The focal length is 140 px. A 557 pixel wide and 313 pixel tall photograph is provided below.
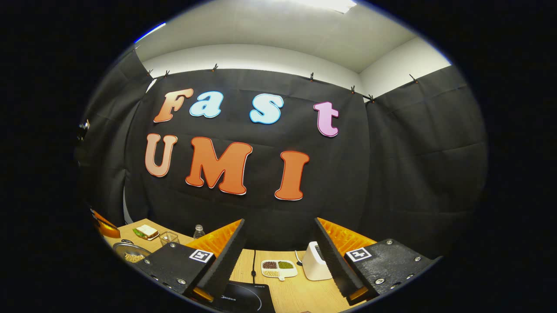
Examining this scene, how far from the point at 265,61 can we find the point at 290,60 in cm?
38.0

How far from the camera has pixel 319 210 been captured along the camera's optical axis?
29.26 inches

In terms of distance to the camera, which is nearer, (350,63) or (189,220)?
(189,220)

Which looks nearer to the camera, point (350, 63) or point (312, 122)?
point (312, 122)

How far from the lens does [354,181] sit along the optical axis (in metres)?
0.80

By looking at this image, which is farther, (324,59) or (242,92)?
(324,59)

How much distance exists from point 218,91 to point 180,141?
1.398 feet

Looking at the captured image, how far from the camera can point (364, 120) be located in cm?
89.5

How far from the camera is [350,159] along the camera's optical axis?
0.82 meters

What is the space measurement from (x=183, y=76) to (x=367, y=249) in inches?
53.76

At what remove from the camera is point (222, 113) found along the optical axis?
0.72 metres

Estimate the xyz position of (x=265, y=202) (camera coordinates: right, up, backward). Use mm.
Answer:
(-76, -257, -702)

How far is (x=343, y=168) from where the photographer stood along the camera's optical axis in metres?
0.80

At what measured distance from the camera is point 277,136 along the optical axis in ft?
2.49

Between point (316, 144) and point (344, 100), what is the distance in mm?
518

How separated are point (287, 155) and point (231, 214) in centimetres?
47.4

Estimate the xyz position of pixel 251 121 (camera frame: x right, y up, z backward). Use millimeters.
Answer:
(-158, 247, -750)

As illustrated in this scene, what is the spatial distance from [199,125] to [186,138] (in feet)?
0.37

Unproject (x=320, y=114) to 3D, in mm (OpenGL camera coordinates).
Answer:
(259, 327, -825)

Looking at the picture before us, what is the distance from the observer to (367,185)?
82.9cm

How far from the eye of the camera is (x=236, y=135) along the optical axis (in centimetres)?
72.2
